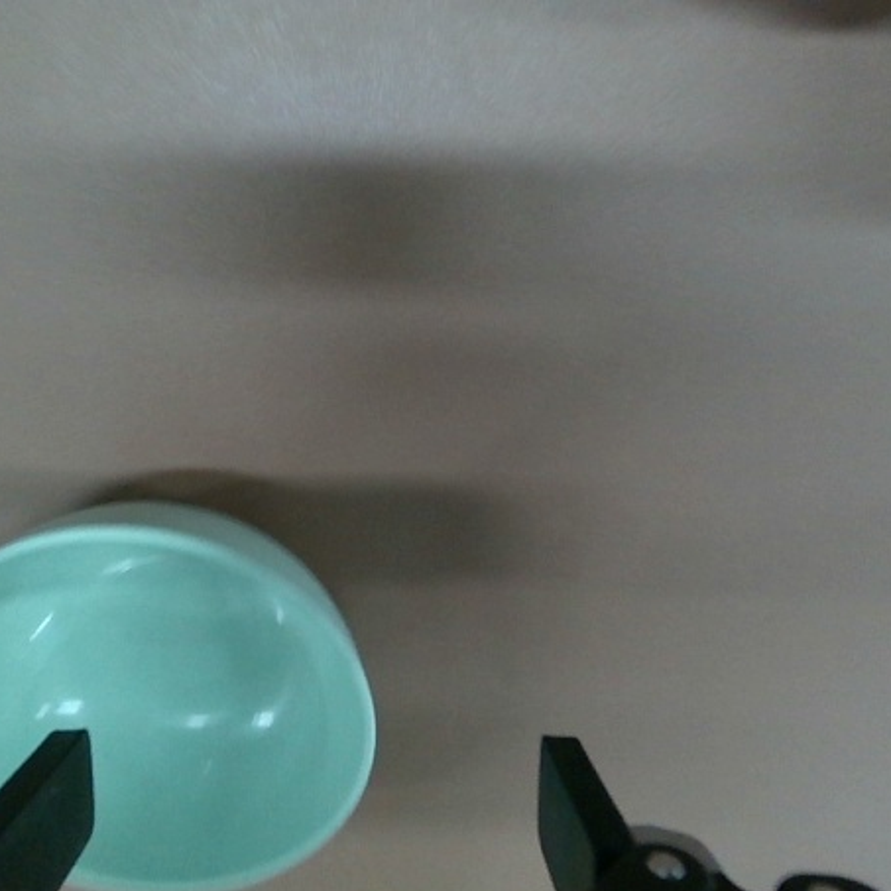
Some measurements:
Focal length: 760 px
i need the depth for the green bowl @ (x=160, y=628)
26.8 cm
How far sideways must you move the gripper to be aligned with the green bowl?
6.3 cm to the left
